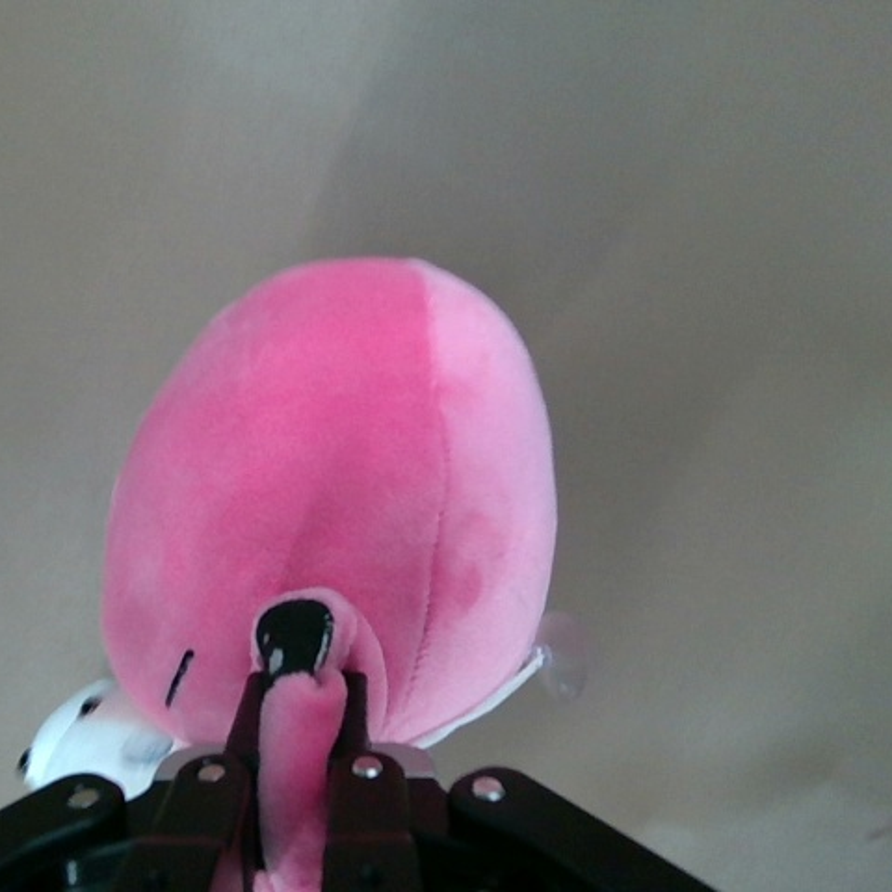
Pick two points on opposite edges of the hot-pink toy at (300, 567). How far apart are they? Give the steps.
True size ≈ 13.9 cm
Edge pixels: (153, 718), (521, 342)
Apparent size = sqrt((521 - 153)^2 + (718 - 342)^2) = 526 px
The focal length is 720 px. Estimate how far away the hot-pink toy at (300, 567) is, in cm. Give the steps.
Distance from the camera = focal length * true size / apparent size = 720 * 13.9 / 526 = 19.0 cm
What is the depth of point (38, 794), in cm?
11.1
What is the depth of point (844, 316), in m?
0.44
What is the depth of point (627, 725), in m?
0.55
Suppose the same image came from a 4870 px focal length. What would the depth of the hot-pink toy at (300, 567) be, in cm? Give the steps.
Distance from the camera = focal length * true size / apparent size = 4870 * 13.9 / 526 = 128.7 cm
